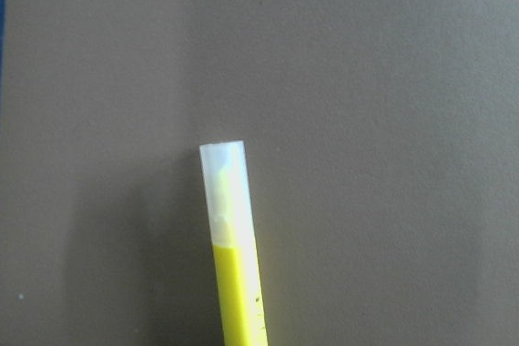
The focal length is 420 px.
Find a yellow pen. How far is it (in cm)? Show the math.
Position in the image: (222, 158)
Opposite edges: (215, 263), (257, 258)
Span in the image = √((257 − 215)² + (263 − 258)²) = 42 px
Real span ≈ 1.5 cm
Depth = focal length × real span / span in the image = 420 × 1.5 / 42 = 15.0 cm
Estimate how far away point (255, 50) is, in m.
0.15
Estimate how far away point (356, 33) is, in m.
0.16
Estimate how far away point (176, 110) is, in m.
0.16
